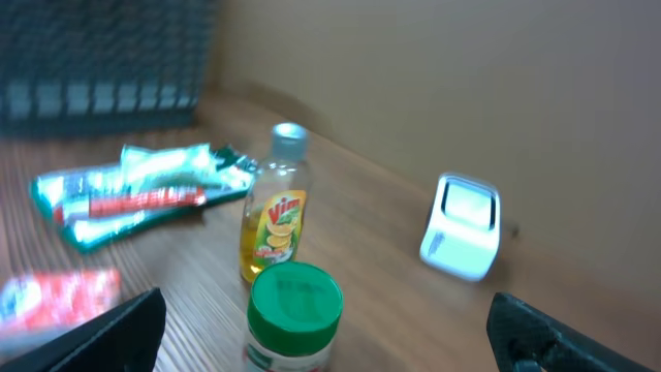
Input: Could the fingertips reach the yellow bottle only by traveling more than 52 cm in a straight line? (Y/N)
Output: N.
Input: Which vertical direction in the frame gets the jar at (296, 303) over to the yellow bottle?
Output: Up.
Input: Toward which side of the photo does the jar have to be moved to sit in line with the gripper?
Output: Right.
